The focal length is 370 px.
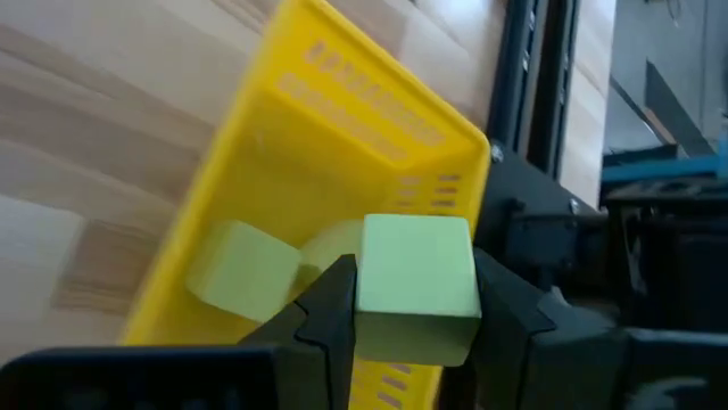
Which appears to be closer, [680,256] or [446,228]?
[446,228]

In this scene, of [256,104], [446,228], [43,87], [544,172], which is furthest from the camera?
[544,172]

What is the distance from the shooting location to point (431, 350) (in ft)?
0.294

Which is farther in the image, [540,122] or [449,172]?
[540,122]

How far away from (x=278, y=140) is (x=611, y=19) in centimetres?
45.8

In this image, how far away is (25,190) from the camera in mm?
127

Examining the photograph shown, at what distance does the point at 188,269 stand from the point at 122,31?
0.098 m

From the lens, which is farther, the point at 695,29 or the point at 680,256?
the point at 695,29

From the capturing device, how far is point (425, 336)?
0.086 metres

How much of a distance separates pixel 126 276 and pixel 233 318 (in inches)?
1.79

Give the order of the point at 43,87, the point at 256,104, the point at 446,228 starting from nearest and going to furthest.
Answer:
the point at 446,228, the point at 43,87, the point at 256,104

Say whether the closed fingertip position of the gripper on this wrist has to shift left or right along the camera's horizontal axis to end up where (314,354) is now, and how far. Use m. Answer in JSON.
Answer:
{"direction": "left", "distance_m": 0.019}

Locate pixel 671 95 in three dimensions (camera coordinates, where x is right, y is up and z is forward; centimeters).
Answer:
(260.8, 96.6, 318.3)

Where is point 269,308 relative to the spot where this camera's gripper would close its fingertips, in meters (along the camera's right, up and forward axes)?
(-0.048, -0.019, 0.028)

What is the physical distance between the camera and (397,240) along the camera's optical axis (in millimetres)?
93

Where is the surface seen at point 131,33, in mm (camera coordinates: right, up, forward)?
(-96, 69, 146)

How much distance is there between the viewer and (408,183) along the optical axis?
20.5cm

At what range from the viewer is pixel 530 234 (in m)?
0.213

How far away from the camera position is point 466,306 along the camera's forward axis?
81mm

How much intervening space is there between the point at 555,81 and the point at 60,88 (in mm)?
325

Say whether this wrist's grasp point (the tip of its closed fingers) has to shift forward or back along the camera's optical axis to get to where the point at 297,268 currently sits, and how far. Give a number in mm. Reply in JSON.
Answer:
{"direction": "forward", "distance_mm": 37}

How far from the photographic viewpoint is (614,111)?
2.566 meters

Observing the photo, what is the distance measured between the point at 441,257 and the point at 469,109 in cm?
20.1

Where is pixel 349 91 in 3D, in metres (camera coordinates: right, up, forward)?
(-0.009, 0.050, 0.161)

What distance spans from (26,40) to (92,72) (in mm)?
19

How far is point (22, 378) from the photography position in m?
0.037

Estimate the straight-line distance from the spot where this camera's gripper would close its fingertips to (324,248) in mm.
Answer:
65
